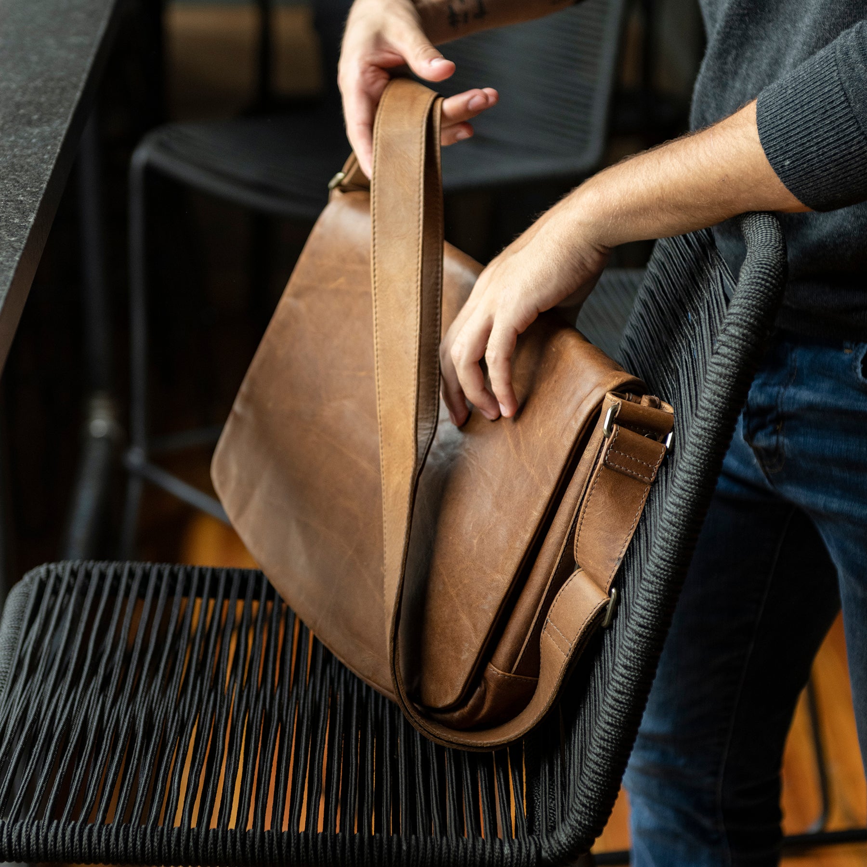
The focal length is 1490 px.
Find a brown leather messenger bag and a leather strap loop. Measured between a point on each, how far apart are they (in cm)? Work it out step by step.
Brown leather messenger bag: pixel (420, 485), depth ≈ 123.8 cm
Leather strap loop: pixel (420, 412), depth ≈ 118.6 cm
Difference in the image plane ≈ 6.1 cm
Depth difference = 123.8 - 118.6 = 5.2 cm
Total distance = sqrt(difference in the image plane^2 + depth difference^2) = sqrt(6.1^2 + 5.2^2) = 8.0 cm
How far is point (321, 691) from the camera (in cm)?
130.0
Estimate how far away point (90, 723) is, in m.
1.249
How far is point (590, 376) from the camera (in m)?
1.112
